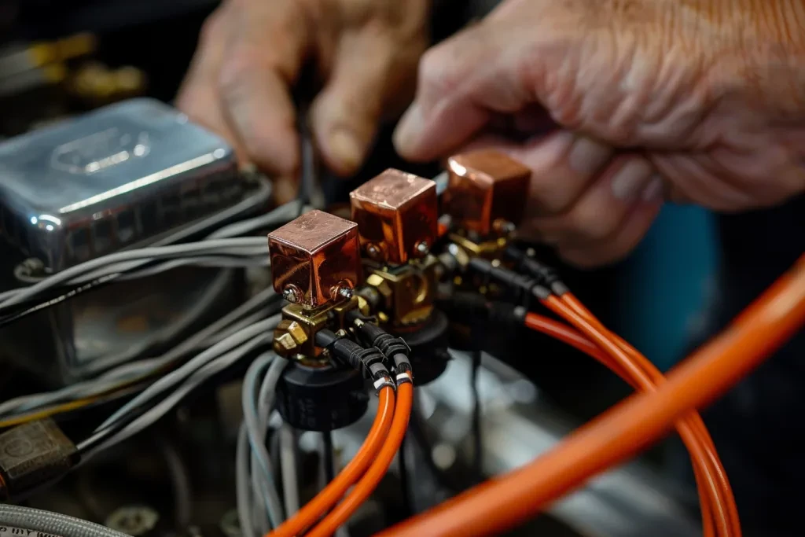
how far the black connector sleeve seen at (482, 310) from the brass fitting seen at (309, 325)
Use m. Roughly 0.07 m.
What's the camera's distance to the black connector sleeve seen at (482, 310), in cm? Roughly 37 cm.
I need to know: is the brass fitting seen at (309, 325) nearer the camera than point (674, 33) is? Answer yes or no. Yes.
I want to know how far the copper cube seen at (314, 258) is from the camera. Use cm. Roughly 31 cm.
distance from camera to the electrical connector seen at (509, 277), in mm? Roughly 367 mm.
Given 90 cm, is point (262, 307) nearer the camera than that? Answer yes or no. Yes.
